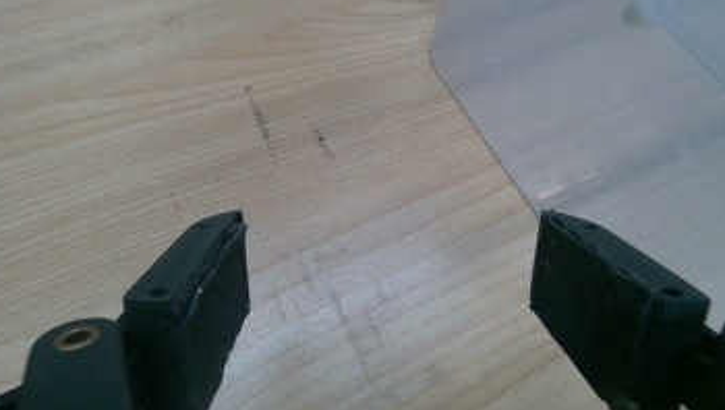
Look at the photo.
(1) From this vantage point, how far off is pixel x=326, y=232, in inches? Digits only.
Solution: 6.8
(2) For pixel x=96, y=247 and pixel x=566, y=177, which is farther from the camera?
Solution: pixel x=566, y=177
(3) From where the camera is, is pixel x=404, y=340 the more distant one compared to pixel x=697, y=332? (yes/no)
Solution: yes
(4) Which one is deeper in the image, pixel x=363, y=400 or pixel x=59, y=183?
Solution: pixel x=59, y=183
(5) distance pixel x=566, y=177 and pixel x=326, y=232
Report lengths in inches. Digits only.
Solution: 4.0
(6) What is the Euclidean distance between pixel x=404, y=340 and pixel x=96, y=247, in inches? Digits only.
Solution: 4.7
